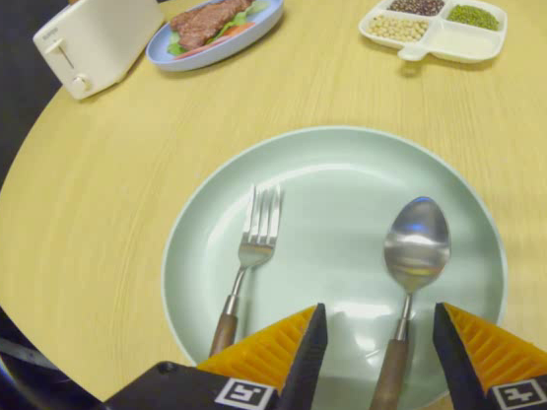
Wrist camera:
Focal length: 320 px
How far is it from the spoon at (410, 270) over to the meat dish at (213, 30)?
388 millimetres
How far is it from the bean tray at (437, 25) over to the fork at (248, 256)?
318 millimetres
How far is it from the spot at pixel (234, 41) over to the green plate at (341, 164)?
220 millimetres
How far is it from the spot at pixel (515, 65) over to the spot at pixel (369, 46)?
160 millimetres
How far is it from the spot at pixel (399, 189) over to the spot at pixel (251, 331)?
141 millimetres
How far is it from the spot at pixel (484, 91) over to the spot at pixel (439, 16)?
137 millimetres
